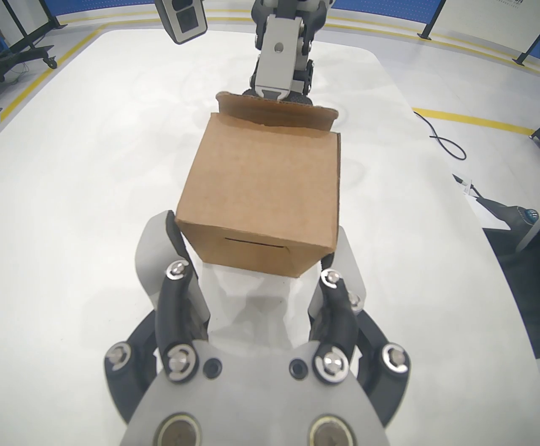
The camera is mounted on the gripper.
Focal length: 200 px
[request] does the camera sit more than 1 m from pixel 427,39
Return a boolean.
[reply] True
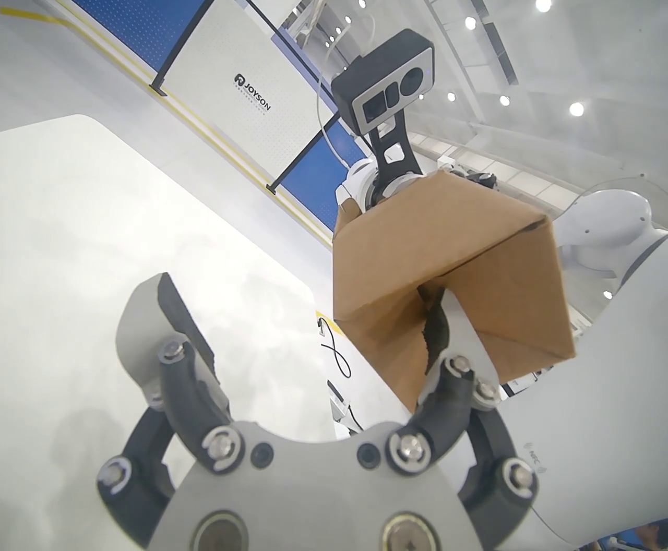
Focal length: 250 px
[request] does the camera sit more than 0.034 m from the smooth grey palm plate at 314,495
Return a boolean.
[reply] True
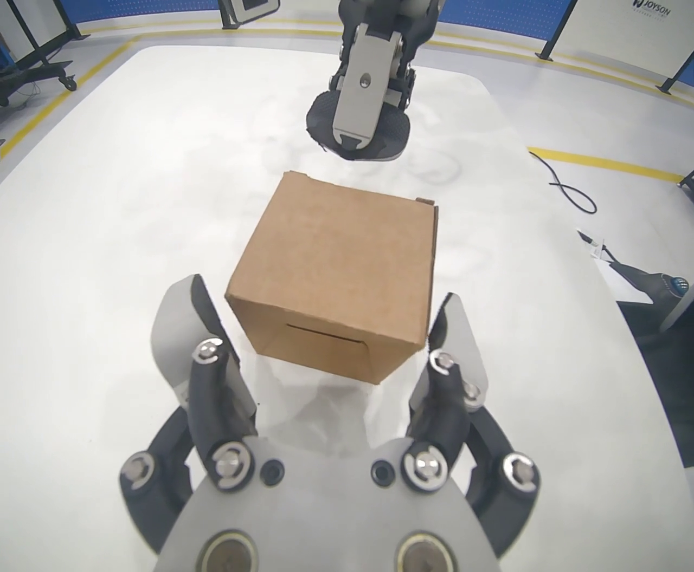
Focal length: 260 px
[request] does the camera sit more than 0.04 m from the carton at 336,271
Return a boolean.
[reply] True
